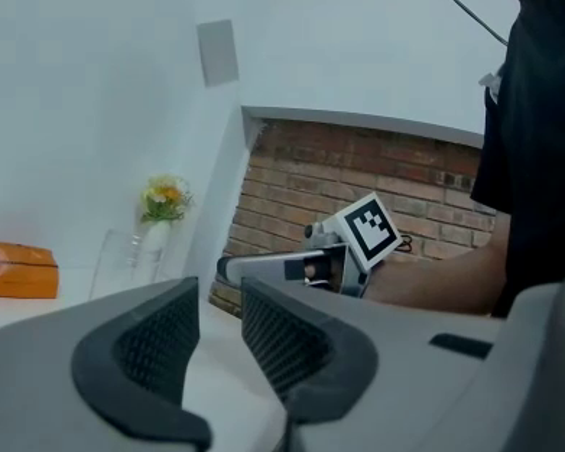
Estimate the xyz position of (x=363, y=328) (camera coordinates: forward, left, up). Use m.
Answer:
(0.077, -0.029, -0.036)

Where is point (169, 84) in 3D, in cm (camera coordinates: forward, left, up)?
(50.9, 33.1, 43.1)

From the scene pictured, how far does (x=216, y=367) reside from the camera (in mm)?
374

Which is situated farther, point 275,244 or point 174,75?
point 275,244

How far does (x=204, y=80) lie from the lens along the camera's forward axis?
0.648 metres

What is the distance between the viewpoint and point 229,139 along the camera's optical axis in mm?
688

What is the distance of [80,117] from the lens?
0.305m

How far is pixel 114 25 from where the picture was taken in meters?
0.275

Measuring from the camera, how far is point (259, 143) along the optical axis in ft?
2.735

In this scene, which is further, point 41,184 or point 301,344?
point 41,184

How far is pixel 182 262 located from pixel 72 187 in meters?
0.394

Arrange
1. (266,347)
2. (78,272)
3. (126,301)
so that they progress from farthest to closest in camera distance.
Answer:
1. (78,272)
2. (266,347)
3. (126,301)

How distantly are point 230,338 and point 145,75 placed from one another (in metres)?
0.725

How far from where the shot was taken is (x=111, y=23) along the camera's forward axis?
0.266 metres

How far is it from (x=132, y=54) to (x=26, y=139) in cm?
34.8

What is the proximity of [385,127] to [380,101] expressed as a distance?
0.291ft

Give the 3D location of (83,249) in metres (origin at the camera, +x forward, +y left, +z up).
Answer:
(0.414, 0.492, -0.087)

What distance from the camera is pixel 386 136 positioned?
2.430 feet

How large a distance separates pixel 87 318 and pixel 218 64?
0.825 meters

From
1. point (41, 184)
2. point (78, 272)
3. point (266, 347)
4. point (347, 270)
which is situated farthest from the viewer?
point (78, 272)

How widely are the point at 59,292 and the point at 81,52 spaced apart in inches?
21.13

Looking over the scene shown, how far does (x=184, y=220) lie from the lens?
64.8cm

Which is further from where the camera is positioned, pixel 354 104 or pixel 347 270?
pixel 354 104
